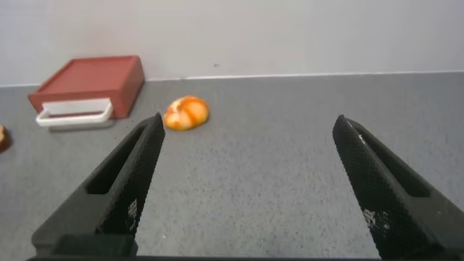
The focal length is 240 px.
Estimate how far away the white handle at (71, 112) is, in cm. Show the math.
Physical span ≈ 15.7 cm
Edge pixels: (38, 115), (112, 109)
Apparent span = √((112 - 38)² + (115 - 109)²) = 74 px
Distance from the camera = focal length × physical span / apparent span = 240 × 15.7 / 74 = 50.9 cm
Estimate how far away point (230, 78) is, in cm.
73.7
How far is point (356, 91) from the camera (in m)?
0.657
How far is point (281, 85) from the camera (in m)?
0.696
